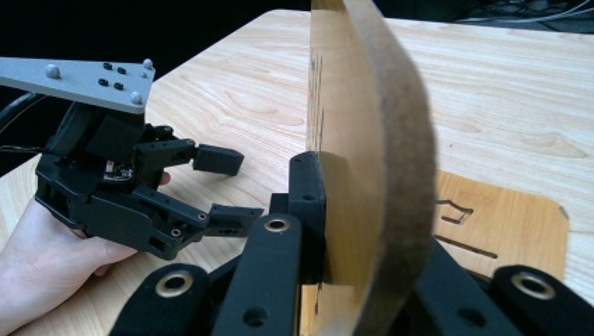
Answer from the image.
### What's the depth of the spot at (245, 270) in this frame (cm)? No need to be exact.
6 centimetres

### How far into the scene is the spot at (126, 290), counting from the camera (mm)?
221 millimetres

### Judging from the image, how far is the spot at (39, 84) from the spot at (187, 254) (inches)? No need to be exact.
6 inches

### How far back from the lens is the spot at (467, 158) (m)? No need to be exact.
0.23 metres

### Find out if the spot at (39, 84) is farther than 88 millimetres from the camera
yep

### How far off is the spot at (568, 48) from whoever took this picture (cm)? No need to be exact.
29 centimetres

